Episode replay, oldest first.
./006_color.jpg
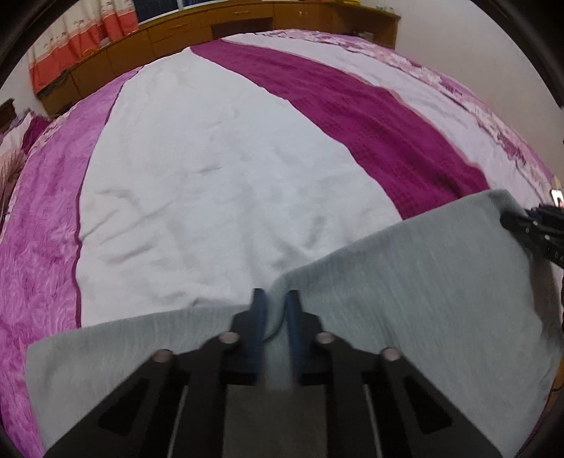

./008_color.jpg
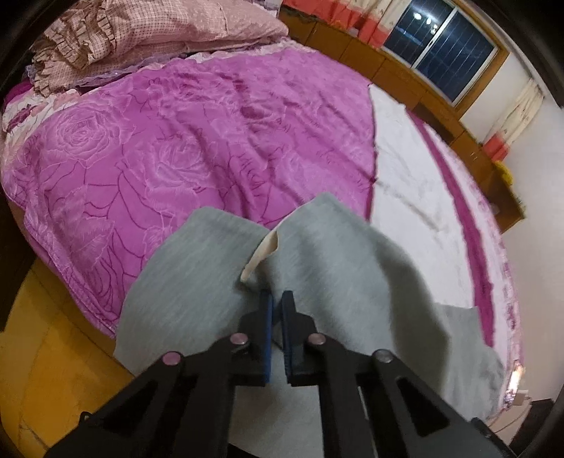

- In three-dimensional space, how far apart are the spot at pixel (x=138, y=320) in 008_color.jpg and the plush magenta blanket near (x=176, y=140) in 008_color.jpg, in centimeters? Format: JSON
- {"value_cm": 16.4}
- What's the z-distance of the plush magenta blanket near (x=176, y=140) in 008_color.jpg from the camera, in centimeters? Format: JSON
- {"value_cm": 17.8}
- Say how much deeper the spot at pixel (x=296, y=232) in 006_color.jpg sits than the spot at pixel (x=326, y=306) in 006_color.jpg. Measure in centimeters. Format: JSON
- {"value_cm": 2.5}
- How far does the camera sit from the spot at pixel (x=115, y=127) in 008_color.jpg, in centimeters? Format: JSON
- {"value_cm": 14.9}
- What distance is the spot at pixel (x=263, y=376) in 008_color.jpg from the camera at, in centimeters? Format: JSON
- {"value_cm": 6.3}
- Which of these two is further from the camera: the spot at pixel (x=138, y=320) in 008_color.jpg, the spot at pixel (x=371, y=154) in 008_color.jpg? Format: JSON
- {"value": "spot at pixel (x=371, y=154) in 008_color.jpg"}
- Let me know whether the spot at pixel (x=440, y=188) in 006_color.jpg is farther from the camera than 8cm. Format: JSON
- {"value": true}
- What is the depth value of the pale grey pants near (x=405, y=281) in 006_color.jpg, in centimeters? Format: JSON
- {"value_cm": 11.4}
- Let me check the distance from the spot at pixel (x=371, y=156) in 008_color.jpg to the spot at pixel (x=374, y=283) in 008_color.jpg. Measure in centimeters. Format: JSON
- {"value_cm": 27.2}
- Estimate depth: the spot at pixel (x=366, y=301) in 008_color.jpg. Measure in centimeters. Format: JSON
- {"value_cm": 14.8}
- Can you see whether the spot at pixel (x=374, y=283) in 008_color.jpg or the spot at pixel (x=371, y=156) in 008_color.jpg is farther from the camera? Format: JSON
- {"value": "spot at pixel (x=371, y=156) in 008_color.jpg"}
